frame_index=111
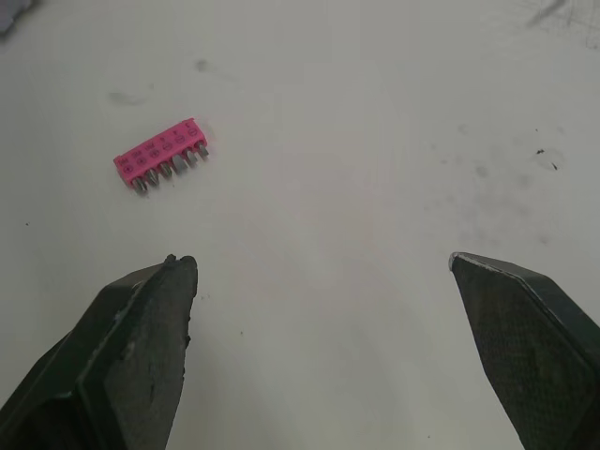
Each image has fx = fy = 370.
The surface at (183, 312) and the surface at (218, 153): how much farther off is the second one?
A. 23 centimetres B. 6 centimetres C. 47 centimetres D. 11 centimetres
D.
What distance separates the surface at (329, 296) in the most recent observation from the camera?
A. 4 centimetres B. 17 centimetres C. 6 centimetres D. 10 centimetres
B.
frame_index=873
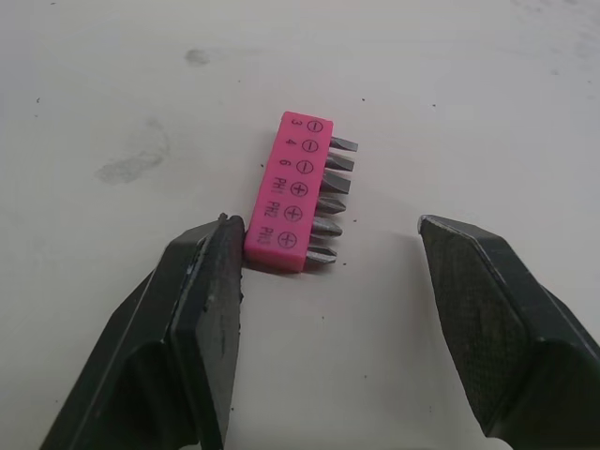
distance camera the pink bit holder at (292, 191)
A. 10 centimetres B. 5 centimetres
A.
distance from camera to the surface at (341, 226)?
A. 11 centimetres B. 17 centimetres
A.
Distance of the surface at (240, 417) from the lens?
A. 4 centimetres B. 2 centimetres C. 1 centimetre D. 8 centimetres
D.
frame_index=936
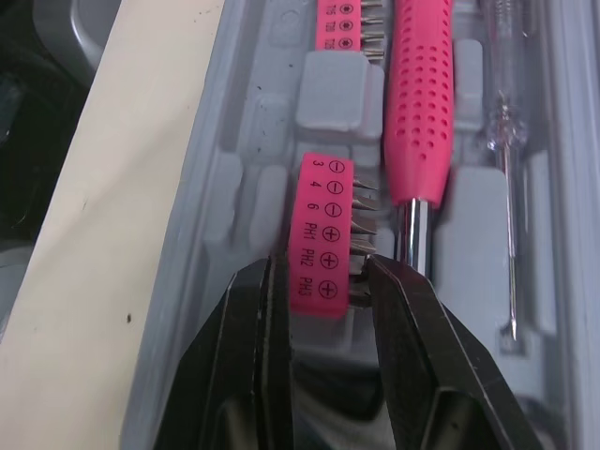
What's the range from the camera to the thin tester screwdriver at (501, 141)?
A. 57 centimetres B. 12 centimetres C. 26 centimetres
B.
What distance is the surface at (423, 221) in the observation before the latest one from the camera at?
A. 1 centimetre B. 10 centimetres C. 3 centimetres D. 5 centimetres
B.
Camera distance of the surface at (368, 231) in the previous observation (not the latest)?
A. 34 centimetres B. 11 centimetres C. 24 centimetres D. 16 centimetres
B.
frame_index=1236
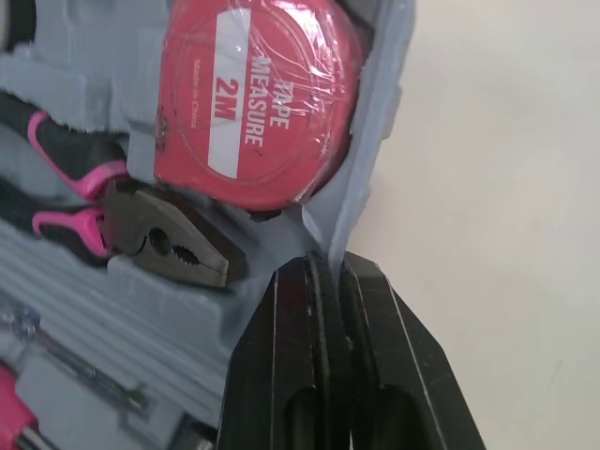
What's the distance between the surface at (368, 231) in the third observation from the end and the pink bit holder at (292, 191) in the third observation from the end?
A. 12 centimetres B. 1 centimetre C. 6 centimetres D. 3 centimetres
D.
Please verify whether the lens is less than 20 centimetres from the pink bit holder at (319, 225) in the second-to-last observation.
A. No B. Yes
B.
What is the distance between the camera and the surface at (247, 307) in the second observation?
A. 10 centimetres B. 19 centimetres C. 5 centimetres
A.
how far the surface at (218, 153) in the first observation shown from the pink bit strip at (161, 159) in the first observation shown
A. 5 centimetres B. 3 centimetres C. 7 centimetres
B.
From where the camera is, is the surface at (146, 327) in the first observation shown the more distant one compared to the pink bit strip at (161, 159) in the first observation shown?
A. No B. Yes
A.
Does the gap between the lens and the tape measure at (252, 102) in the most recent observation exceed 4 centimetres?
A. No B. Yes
B.
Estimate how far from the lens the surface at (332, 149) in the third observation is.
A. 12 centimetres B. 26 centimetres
A.
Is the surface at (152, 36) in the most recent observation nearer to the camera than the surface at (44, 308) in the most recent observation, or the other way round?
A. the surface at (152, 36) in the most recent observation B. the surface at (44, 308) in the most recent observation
A.
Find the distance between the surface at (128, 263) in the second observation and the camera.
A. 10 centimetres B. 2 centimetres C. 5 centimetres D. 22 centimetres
A.
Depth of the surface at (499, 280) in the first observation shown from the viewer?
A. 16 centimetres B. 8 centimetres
B.
